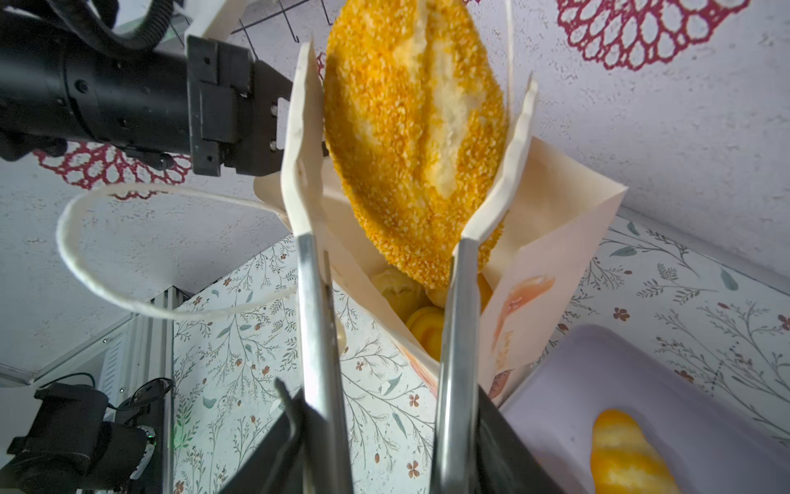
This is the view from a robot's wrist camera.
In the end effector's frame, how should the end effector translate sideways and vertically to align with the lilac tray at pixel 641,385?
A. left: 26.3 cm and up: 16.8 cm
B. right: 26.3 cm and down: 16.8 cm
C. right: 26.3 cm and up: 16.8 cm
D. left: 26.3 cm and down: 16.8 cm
B. right: 26.3 cm and down: 16.8 cm
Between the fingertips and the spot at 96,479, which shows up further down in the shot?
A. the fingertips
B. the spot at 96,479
B. the spot at 96,479
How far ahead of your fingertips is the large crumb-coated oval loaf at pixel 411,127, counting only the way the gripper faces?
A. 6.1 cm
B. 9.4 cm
A. 6.1 cm
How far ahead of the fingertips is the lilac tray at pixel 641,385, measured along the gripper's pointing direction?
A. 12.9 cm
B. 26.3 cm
A. 12.9 cm
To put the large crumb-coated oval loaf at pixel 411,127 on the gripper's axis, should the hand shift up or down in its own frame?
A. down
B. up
B. up
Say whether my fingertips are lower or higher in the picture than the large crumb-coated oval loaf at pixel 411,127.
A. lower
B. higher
A. lower
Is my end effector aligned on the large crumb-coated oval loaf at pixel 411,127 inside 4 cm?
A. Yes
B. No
B. No
